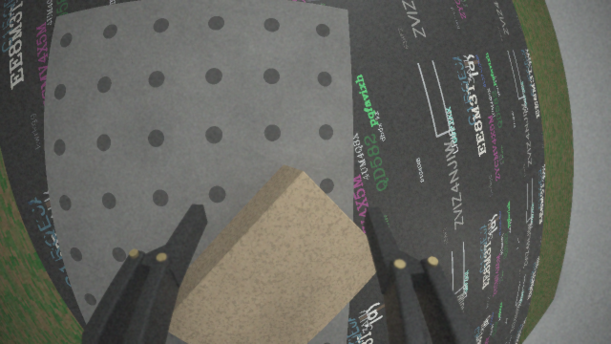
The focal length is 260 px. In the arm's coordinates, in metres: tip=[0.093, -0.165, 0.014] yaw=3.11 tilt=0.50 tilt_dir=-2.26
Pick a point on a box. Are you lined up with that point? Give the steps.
Box: pixel (274, 269)
Where the gripper would land: (259, 189)
Error right in the picture ≈ 0.000 m
Error up in the picture ≈ -0.047 m
Picture right, in the arm's axes = (cos(yaw), sin(yaw)) = (cos(3.11), sin(3.11)) = (-1.000, 0.032)
Picture up, in the arm's axes = (-sin(yaw), cos(yaw)) = (-0.032, -1.000)
Move = error right · picture right + error up · picture up = 0.000 · (-1.000, 0.032) + (-0.047) · (-0.032, -1.000) = (0.002, 0.047) m
Target = tip + move = (0.093, -0.165) + (0.002, 0.047) = (0.095, -0.118) m
Distance to move = √(0.002² + 0.047²) = 0.047 m
Lined up (within 0.02 m)? 0.047 ≥ 0.02, so no
